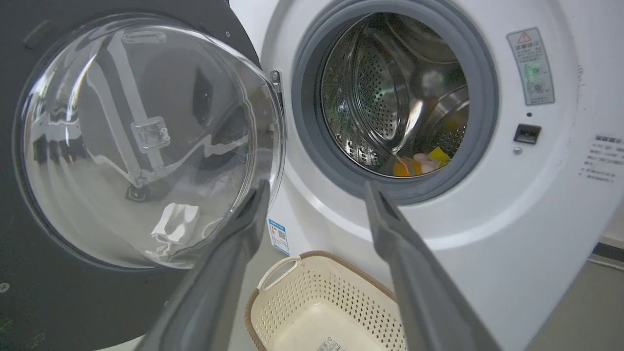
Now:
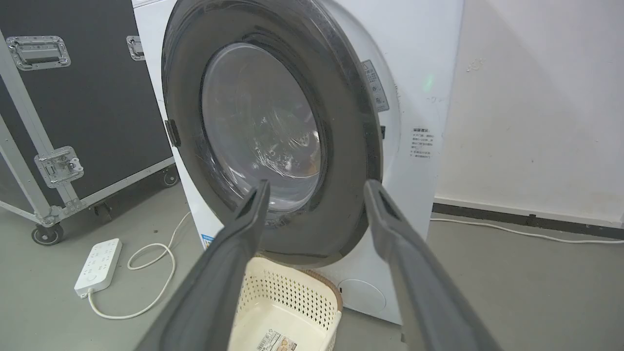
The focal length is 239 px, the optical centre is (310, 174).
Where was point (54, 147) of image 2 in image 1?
[148, 116]
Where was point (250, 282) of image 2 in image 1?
[313, 280]
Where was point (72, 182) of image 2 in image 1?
[160, 149]
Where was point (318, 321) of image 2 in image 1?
[384, 343]
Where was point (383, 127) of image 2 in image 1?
[533, 128]
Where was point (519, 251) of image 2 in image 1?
out of view
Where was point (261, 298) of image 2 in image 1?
[322, 299]
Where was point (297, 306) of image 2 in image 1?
[362, 320]
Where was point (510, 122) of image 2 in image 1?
out of view
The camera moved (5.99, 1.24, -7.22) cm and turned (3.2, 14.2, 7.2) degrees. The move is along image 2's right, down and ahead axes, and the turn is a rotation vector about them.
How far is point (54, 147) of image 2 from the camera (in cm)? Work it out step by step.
Same point in image 1: (148, 116)
Lens distortion: too large to triangulate
Estimated depth ≈ 80.3 cm
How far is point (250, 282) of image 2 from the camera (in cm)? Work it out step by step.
Same point in image 1: (313, 280)
Lens distortion: small
Without the rotation = (313, 280) rotated by (-3.2, -14.2, -7.2) degrees = (267, 301)
Parallax in y = 301 - 282 = 19 px
Pixels from centre = 301 - 174 = 127 px
Depth = (focal length · move down - pixels from centre · move ahead) / parallax = (239 · 1.24 - 127 · (-7.22)) / 19 = (296.36 - (-916.94)) / 19 = 1213.3 / 19 = 63.9 cm
